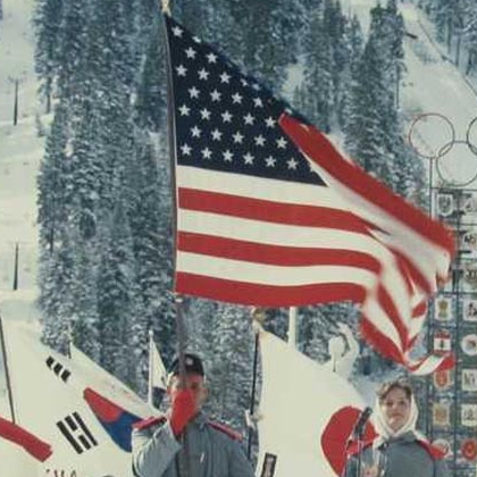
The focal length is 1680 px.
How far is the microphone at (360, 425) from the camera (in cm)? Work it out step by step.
Opposite edges: (367, 407), (357, 439)
Physical size parallel to the image plane: about 15.3 cm
Size in pixels = sqrt((367 - 357)^2 + (439 - 407)^2) = 34 px
Depth = focal length * physical size / size in pixels = 1680 * 15.3 / 34 = 756.0 cm
